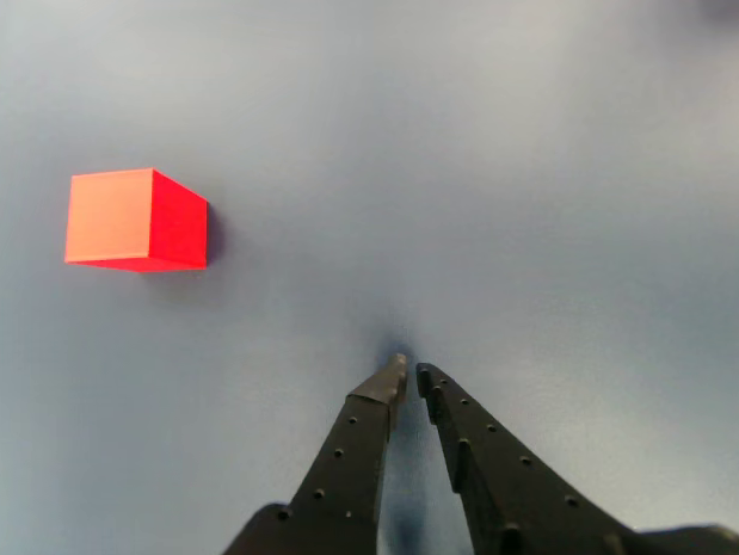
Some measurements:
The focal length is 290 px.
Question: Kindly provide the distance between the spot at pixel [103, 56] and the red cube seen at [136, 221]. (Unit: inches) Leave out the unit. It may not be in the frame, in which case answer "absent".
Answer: 5.3

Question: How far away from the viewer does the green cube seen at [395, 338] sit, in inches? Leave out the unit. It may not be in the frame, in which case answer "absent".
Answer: absent

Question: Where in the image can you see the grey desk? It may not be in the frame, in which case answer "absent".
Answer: [553, 173]

